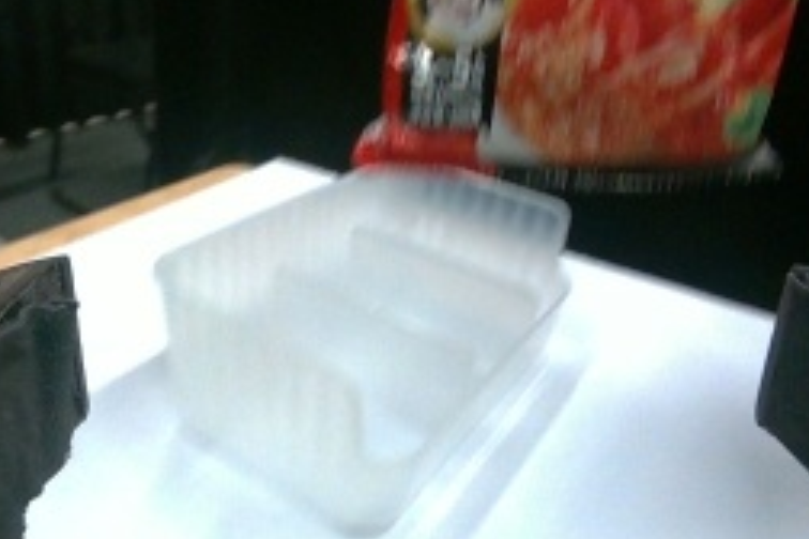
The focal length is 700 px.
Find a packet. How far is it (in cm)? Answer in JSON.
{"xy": [595, 8], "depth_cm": 23.1}
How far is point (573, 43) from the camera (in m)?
0.23
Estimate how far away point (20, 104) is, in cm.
240.7
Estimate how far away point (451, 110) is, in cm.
24.4
